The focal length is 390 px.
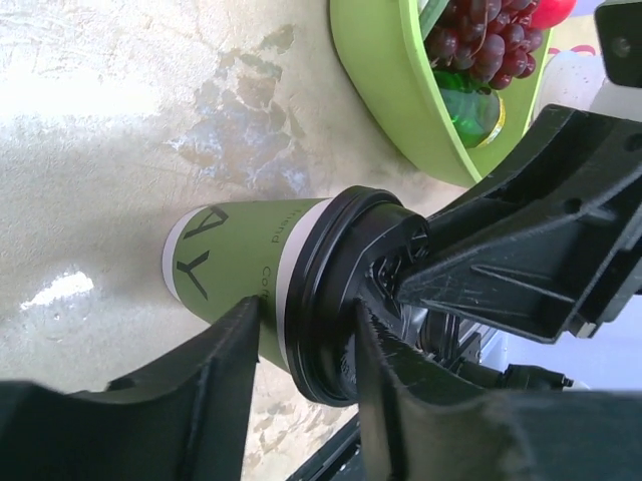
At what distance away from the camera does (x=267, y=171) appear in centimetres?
25.3

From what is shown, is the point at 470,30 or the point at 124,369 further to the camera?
the point at 470,30

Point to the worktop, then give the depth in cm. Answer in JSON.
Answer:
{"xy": [91, 90], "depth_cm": 16.9}

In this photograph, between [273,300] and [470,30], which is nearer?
[273,300]

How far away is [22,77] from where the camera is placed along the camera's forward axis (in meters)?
0.150

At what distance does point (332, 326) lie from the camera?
0.429ft

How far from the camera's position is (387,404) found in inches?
2.46

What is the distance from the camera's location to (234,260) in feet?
0.523

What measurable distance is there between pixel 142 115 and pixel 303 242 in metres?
0.112

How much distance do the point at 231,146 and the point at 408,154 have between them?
7.22 inches

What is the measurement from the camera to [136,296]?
0.649ft

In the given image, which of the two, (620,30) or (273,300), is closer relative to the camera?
(273,300)

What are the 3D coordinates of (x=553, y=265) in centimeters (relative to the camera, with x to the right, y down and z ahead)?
(10.2, 1.0, 17.6)

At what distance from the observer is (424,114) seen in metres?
0.268

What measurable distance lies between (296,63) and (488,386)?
0.467 metres

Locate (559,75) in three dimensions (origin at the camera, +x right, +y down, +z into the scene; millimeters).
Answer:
(283, -205, 472)

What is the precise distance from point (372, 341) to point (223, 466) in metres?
0.045

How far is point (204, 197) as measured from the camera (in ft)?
0.722
